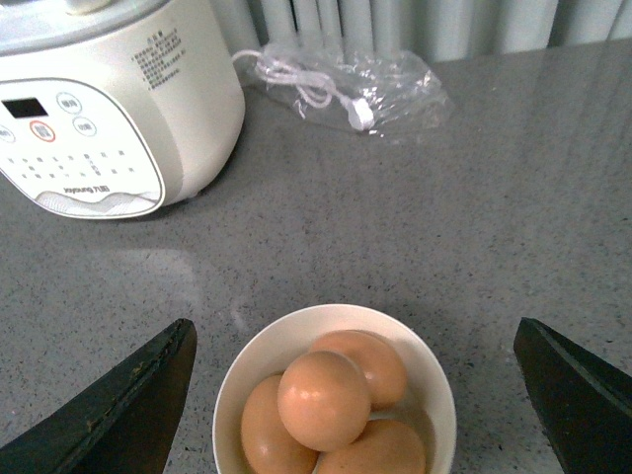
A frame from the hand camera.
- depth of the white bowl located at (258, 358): 8.6 inches.
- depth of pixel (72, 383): 10.8 inches.
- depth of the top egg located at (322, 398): 6.3 inches.
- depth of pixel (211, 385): 10.0 inches.
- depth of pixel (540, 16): 18.6 inches.
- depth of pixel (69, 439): 2.4 inches.
